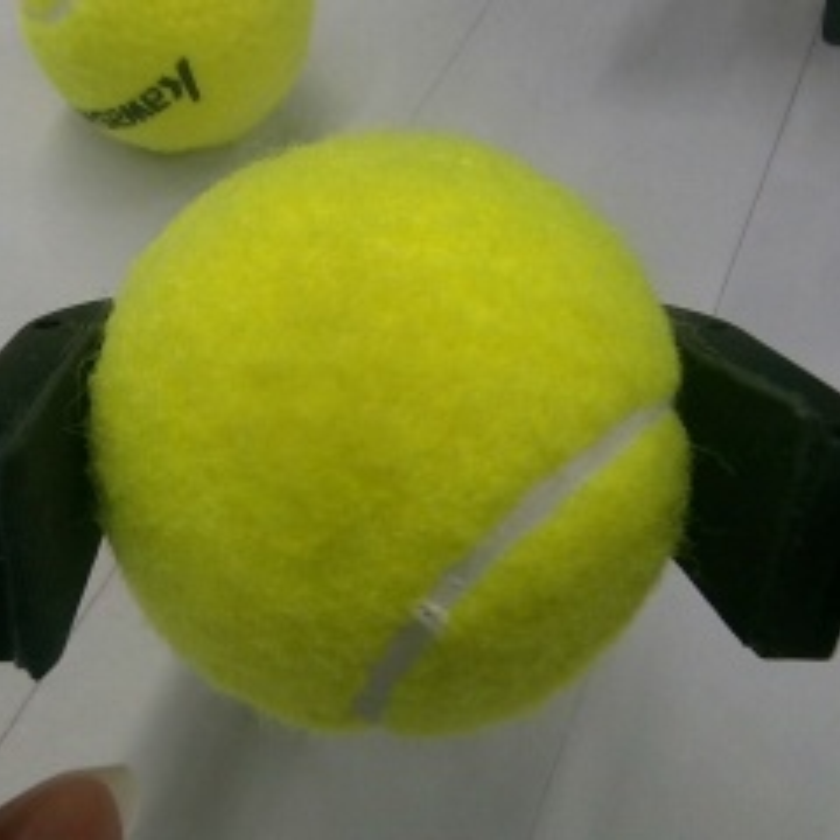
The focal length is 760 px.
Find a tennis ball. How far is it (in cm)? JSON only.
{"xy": [390, 446], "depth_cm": 7.2}
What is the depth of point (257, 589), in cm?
7.7
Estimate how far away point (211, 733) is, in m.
0.140
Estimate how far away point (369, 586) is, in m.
0.074
